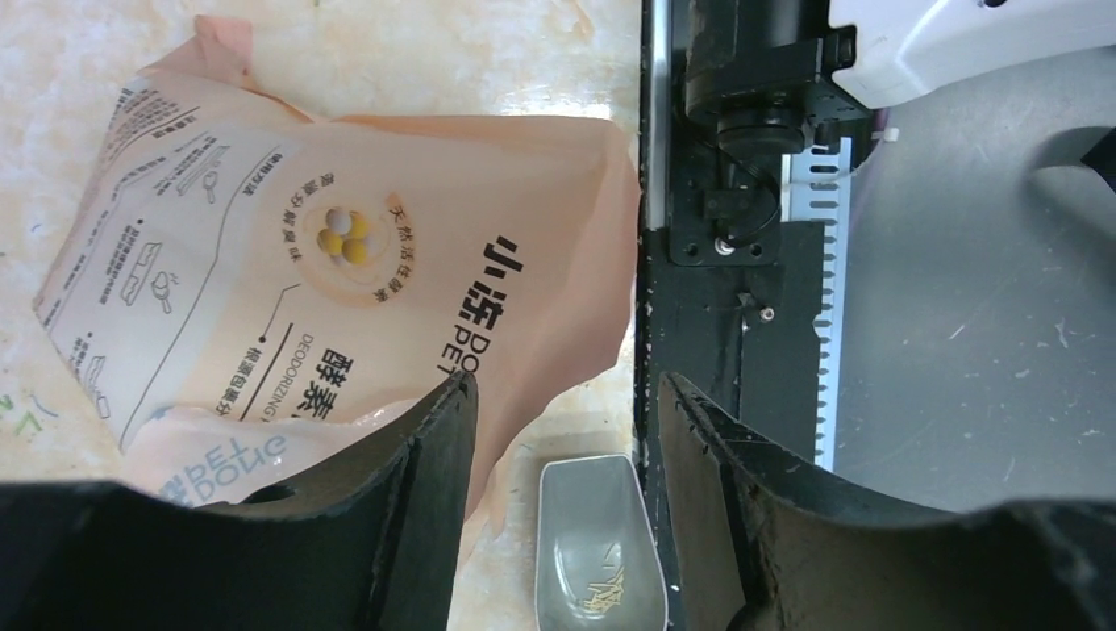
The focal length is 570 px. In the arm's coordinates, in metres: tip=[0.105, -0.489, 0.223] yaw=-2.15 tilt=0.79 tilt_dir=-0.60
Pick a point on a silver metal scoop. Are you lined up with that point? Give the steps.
Silver metal scoop: at (598, 572)
Going straight down, the gripper lands at: (564, 365)
Offset right in the picture ≈ 0.028 m
Offset up in the picture ≈ -0.172 m
Picture right, in the arm's axes = (cos(yaw), sin(yaw)) = (cos(-2.15), sin(-2.15)) = (-0.547, -0.837)
Picture up, in the arm's axes = (-sin(yaw), cos(yaw)) = (0.837, -0.547)
Move = offset right × picture right + offset up × picture up = 0.028 × (-0.547, -0.837) + (-0.172) × (0.837, -0.547) = (-0.159, 0.071) m
Goal = tip + move = (0.105, -0.489) + (-0.159, 0.071) = (-0.054, -0.418) m
Length of the move = √((-0.159)² + 0.071²) = 0.174 m
Lined up (within 0.02 m)? 0.174 ≥ 0.02, so no
